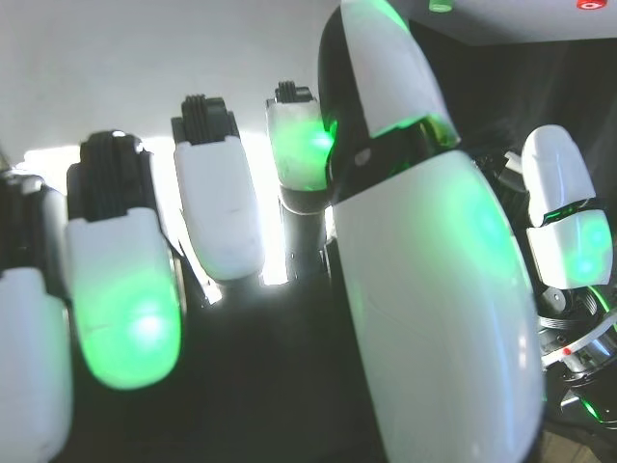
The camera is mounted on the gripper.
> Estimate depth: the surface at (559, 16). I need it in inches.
Close to 15.7 inches.
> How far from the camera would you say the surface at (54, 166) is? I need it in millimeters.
Its depth is about 335 millimeters.
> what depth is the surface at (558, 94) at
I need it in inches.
Approximately 21.8 inches.
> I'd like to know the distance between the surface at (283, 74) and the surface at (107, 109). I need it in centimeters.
Looks like 22.8 centimeters.
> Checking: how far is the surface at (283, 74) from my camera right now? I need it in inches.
Close to 16.7 inches.
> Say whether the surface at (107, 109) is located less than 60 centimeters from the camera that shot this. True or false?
true
